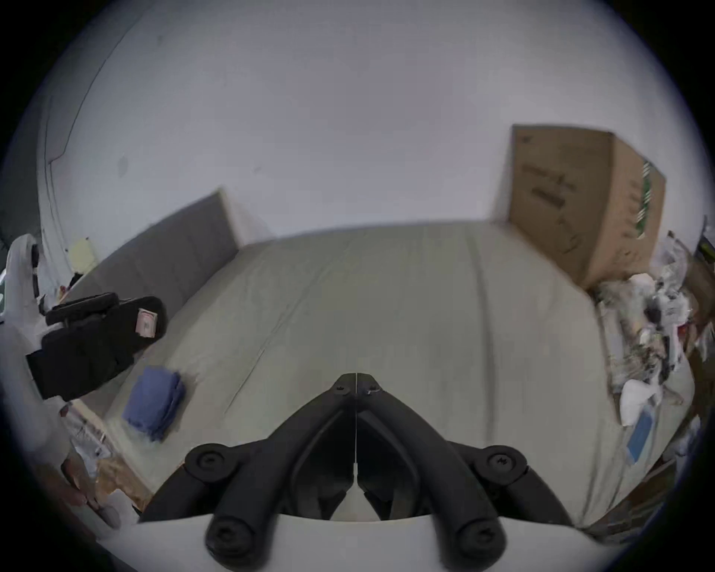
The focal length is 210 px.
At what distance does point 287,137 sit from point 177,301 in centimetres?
88.1

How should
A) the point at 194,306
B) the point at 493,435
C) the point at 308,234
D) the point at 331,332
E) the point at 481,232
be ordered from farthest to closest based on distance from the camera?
1. the point at 308,234
2. the point at 481,232
3. the point at 194,306
4. the point at 331,332
5. the point at 493,435

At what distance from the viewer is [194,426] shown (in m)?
0.29

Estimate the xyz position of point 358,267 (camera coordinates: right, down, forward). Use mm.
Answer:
(3, -63, 702)

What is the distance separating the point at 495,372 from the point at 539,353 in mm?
122

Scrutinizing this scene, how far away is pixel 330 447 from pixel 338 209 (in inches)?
40.35

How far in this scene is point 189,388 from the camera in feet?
1.21

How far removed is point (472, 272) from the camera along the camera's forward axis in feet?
1.89

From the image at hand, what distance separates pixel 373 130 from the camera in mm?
751

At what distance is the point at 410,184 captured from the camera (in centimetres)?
87.5

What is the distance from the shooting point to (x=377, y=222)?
1.01 m

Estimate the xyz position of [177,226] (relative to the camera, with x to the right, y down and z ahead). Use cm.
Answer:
(-79.4, -26.6, 68.7)

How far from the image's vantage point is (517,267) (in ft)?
1.84

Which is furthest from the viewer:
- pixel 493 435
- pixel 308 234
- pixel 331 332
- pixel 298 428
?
pixel 308 234

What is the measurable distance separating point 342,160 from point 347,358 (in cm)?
83.6

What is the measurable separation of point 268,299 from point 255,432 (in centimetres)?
42.3

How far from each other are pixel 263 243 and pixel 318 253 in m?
0.47

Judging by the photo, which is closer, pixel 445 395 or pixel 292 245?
pixel 445 395

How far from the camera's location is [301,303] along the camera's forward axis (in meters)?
0.59

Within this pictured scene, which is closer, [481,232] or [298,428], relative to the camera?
[298,428]

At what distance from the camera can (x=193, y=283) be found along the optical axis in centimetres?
77.7

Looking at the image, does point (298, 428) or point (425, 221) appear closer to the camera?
point (298, 428)

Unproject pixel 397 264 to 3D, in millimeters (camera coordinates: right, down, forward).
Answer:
(130, -70, 676)
